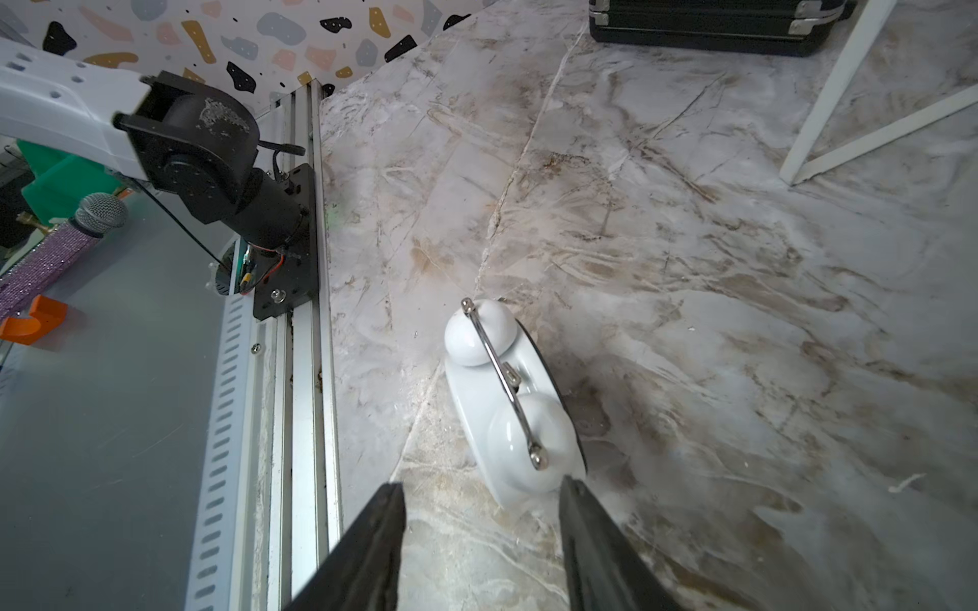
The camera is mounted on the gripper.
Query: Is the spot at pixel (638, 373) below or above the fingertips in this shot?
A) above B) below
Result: A)
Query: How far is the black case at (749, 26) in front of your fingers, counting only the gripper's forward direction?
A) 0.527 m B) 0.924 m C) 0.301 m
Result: C)
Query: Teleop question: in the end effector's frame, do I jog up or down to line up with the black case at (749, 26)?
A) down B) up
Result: B)
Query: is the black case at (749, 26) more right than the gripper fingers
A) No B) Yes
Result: B)
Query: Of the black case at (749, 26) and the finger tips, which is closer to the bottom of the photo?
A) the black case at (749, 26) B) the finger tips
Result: B)
